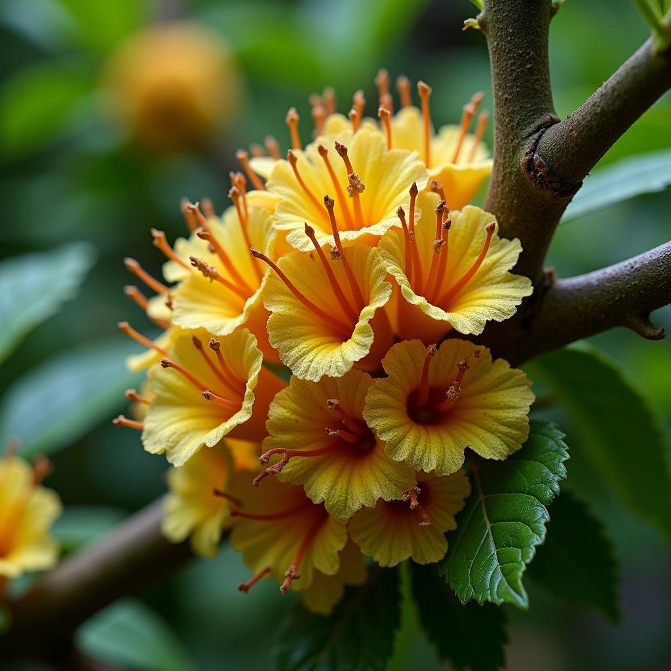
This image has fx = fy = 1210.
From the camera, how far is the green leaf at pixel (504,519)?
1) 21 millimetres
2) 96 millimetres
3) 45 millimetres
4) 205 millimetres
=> 4)
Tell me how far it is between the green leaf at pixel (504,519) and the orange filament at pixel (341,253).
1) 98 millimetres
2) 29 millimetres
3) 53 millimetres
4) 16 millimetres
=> 3)
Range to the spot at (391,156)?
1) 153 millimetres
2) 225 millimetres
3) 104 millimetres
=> 2)
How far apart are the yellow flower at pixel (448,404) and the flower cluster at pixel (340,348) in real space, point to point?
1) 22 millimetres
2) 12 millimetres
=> 1)
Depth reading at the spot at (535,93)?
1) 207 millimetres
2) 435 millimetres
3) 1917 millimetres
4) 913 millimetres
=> 1)
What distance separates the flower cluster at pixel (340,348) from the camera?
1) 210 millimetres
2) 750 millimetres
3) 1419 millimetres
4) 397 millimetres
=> 1)
